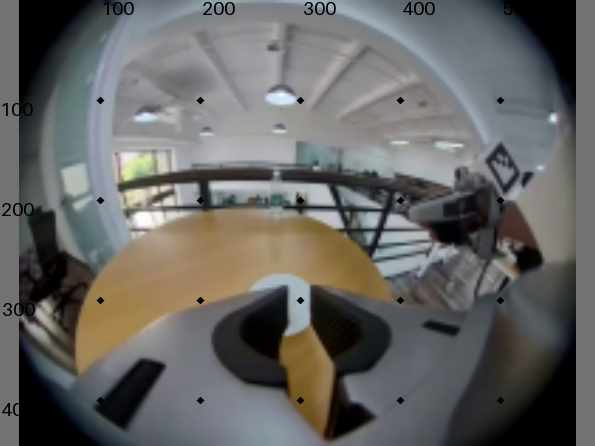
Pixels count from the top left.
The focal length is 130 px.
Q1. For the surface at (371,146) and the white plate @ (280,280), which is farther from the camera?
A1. the surface at (371,146)

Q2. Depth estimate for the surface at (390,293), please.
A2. 0.29 metres

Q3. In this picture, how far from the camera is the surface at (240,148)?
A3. 5.35 metres

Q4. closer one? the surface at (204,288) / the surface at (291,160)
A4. the surface at (204,288)

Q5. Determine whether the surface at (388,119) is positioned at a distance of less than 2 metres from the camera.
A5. no

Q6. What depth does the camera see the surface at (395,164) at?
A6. 6.03 metres

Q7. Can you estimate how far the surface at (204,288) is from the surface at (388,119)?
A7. 6.77 metres

